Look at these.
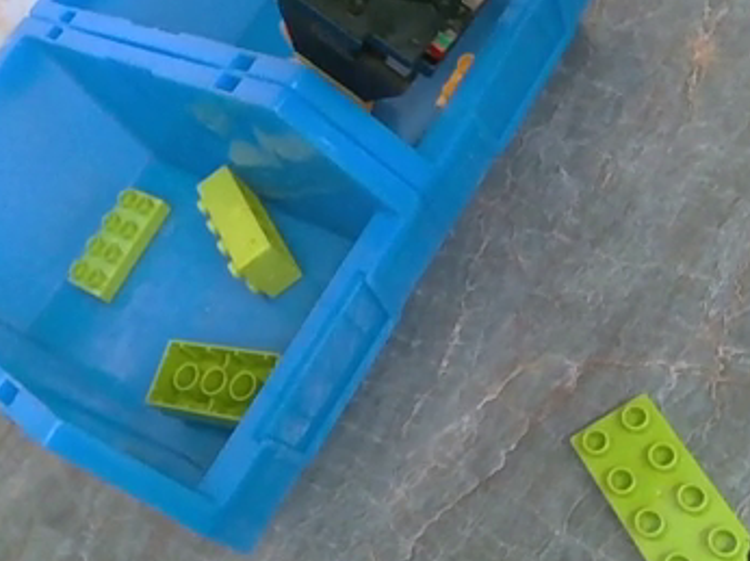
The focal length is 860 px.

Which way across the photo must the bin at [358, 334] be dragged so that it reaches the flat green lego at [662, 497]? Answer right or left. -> right
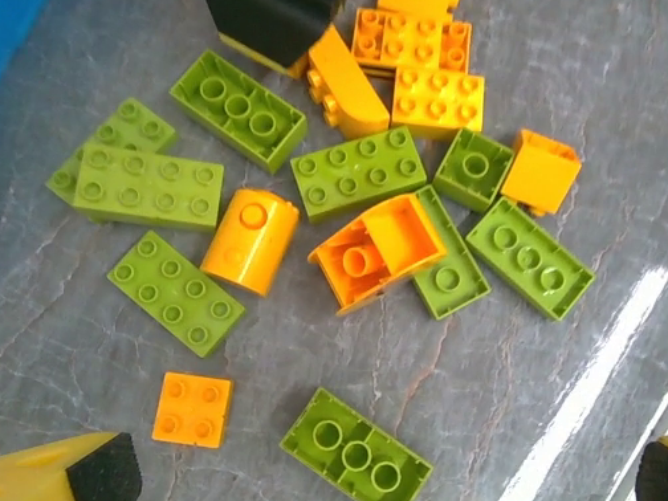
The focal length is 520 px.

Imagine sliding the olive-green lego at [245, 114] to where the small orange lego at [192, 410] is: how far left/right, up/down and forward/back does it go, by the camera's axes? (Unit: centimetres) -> 2.0 left, 14.5 down, 1.8 back
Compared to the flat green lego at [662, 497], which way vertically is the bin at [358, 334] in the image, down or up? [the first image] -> up
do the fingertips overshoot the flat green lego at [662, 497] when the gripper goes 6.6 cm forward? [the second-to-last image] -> No.
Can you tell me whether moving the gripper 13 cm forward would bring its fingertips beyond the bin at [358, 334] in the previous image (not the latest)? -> No.
